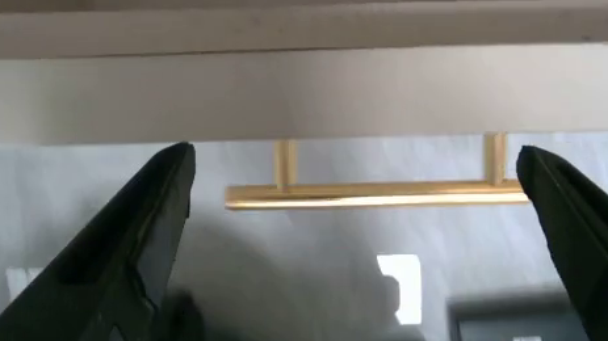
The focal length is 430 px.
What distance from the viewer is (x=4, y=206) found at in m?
0.70

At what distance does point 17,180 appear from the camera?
0.69m

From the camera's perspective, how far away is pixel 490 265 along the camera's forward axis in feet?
2.08

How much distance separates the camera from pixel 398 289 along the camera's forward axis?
0.65 meters

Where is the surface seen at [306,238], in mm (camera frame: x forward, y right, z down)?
(653, 4, 103)

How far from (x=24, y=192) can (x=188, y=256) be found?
0.922 feet

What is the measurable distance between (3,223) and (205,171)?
1.102ft

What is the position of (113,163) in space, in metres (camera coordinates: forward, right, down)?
(0.667, -0.289, -0.011)

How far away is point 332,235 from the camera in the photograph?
2.121ft

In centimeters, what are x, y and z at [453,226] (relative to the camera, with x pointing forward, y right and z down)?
(62.3, 22.1, 8.3)

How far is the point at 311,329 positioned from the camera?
0.67 metres

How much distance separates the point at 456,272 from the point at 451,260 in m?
0.02

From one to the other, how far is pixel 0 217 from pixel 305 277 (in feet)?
1.60

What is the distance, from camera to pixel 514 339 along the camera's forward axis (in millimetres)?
637

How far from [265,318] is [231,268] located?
9.8cm

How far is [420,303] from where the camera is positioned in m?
0.65

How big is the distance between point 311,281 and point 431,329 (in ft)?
0.66

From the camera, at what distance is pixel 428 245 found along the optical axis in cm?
65.2
